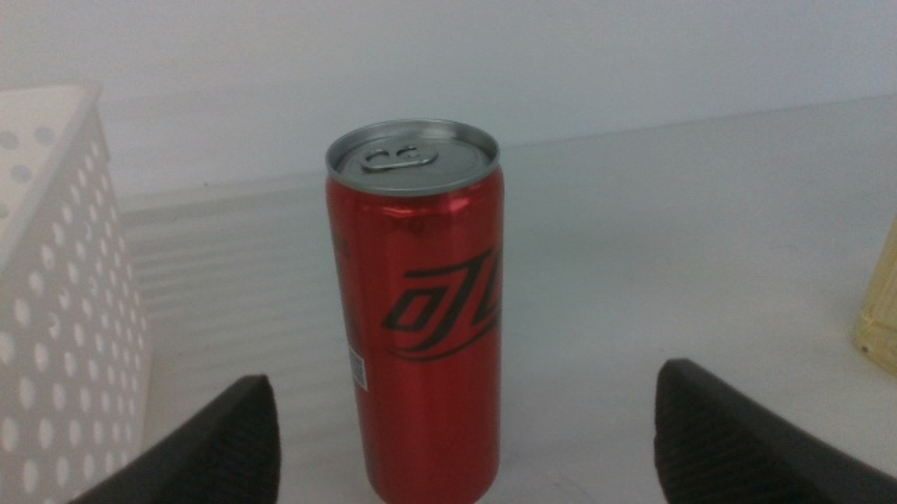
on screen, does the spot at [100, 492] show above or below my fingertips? Below
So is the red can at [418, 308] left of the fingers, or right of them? Left
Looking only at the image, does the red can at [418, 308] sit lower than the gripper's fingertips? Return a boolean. False
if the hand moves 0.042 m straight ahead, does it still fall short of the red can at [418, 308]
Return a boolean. True
